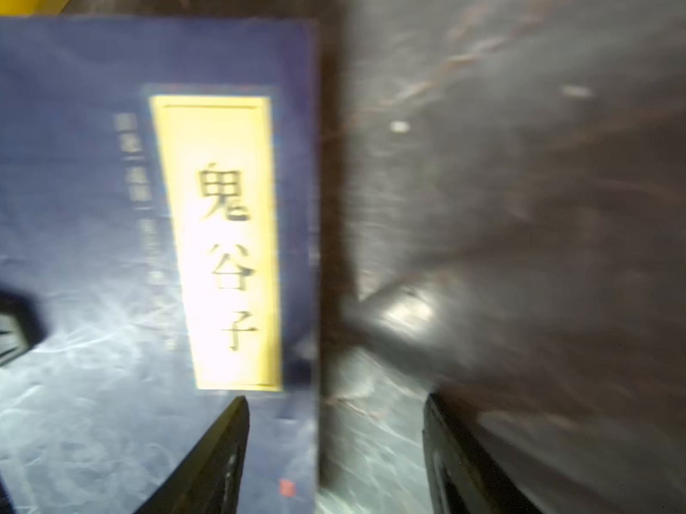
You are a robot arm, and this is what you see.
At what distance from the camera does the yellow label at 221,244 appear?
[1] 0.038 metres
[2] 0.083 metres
[2]
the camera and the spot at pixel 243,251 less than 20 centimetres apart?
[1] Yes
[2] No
[1]
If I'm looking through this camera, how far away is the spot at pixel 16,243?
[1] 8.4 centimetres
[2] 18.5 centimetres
[1]
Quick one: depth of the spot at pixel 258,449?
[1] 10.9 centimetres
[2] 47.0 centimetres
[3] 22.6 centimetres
[1]
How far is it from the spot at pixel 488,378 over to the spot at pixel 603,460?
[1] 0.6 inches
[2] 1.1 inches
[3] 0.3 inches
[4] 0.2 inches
[2]
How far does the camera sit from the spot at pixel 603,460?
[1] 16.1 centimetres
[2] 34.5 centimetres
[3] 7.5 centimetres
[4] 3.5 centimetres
[3]
